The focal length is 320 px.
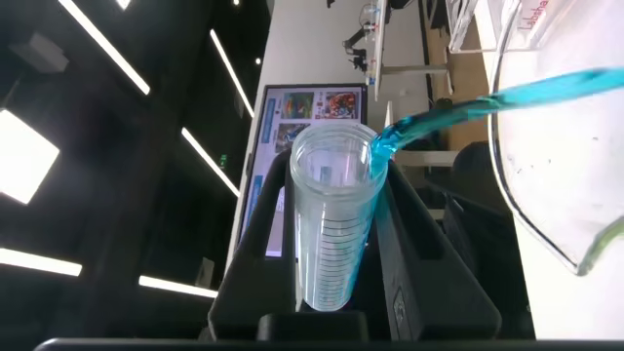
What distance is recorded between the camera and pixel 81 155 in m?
3.660

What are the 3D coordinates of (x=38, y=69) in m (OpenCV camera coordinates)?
(-2.971, -1.162, 3.457)

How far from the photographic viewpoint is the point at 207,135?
16.366 ft

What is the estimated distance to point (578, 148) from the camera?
0.219m

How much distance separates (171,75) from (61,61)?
1312 millimetres

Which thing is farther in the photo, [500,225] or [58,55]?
[58,55]

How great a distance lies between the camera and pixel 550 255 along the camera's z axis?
246 mm

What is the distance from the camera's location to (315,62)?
3.980m

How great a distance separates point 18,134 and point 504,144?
14.780 feet

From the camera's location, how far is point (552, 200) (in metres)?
0.247

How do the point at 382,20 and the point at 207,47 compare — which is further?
the point at 207,47

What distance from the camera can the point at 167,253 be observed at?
4.296 m

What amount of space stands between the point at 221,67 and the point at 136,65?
4.751ft

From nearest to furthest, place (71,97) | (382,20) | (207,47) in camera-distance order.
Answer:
(382,20) < (71,97) < (207,47)

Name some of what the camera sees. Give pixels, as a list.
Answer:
- tube (332, 229)

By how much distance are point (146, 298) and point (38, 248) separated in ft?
4.394

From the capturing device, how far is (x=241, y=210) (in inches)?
133.39

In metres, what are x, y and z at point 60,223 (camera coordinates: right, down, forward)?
(-2.745, 0.549, 3.486)
